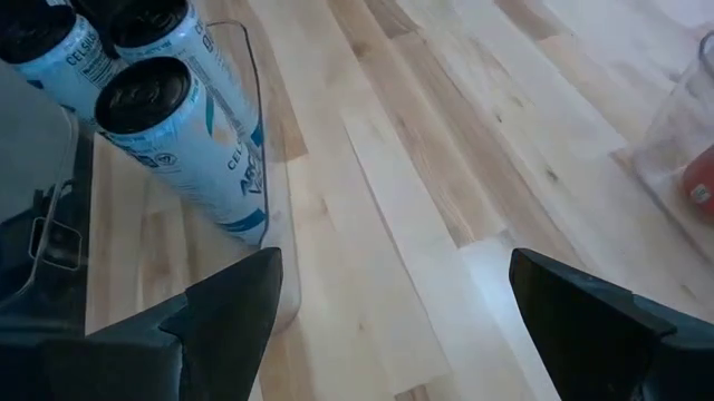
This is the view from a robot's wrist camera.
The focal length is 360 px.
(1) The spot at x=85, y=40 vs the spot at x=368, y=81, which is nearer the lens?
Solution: The spot at x=85, y=40 is nearer the lens.
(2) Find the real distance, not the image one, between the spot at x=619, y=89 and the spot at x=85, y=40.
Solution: That's roughly 431 mm.
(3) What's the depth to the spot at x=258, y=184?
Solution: I'd estimate 276 mm.
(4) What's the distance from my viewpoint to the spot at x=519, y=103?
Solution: Around 348 mm.
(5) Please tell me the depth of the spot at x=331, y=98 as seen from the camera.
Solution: Somewhere near 391 mm.
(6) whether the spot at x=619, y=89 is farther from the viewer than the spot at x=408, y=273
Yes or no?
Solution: Yes
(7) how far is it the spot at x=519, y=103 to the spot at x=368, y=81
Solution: My estimate is 155 mm.
